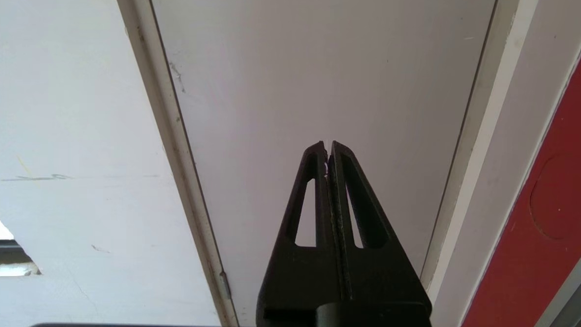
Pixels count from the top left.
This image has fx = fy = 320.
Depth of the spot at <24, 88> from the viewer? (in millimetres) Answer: 543
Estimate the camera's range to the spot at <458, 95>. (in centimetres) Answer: 54.4
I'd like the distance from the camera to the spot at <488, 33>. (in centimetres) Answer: 48.9
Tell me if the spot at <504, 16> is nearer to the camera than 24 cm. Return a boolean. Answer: False
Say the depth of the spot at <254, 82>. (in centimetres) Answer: 54.7
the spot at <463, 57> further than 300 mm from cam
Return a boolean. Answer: True
